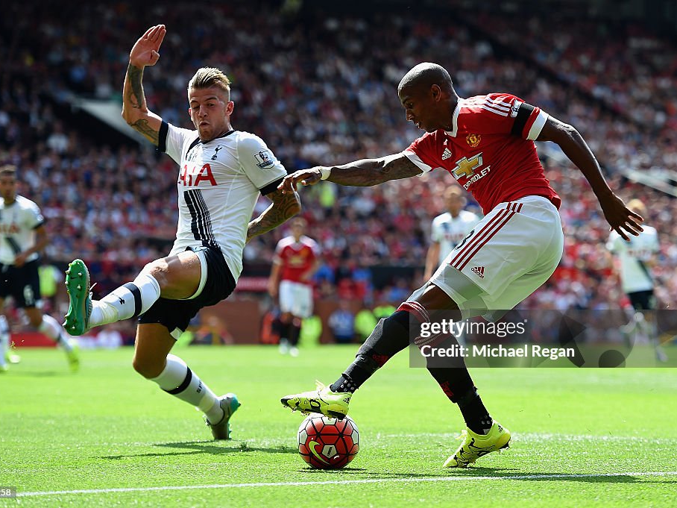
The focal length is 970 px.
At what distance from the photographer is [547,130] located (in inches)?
212

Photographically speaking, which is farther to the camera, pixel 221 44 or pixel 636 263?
pixel 221 44

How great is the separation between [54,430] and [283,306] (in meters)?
13.7

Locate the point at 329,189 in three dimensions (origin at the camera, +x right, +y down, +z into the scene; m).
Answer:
(-0.29, -2.02, 30.11)

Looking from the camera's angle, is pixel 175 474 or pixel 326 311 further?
pixel 326 311

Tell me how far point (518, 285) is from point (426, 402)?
181 inches

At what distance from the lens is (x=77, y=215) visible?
26.0 m

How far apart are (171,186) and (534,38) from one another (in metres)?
21.3

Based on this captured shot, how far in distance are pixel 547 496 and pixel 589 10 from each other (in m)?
43.5

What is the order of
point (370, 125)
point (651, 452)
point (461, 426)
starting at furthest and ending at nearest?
point (370, 125) > point (461, 426) > point (651, 452)

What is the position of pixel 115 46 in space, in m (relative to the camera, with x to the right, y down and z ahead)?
(-7.52, -7.01, 32.72)

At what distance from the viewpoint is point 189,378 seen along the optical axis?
6.87 m

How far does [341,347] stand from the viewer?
23.8 metres

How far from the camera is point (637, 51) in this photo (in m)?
44.3

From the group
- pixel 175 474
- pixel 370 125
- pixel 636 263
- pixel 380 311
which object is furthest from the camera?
pixel 370 125

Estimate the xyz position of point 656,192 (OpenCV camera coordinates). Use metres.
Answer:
(11.41, -2.22, 34.83)

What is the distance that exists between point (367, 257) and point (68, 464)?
23.1 meters

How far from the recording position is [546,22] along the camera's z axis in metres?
44.1

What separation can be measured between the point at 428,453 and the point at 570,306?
2317 cm

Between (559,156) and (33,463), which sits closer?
(33,463)

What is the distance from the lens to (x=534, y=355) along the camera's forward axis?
59.2 feet

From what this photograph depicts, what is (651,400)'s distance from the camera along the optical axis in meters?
10.4

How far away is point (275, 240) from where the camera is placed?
27993mm
